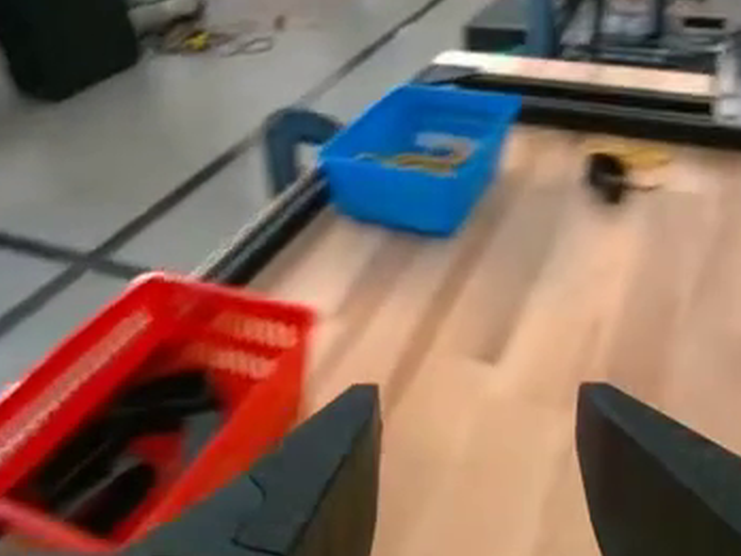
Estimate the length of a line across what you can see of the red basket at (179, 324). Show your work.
True span ≈ 15.3 cm
Edges: (9, 525), (277, 301)
Span in the image = √((277 - 9)² + (525 - 301)²) = 349 px
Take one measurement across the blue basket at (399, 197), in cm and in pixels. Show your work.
True span ≈ 13.0 cm
Edges: (330, 141), (496, 169)
Span in the image = √((496 - 330)² + (169 - 141)²) = 168 px
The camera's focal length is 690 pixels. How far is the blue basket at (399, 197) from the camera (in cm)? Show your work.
Depth = focal length · true span / span in the image = 690 · 13.0 / 168 = 53.4 cm
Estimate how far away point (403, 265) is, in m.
0.484
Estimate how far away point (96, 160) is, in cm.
261.8
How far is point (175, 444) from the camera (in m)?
0.349
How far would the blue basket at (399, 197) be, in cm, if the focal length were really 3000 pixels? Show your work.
Depth = focal length · true span / span in the image = 3000 · 13.0 / 168 = 232.1 cm
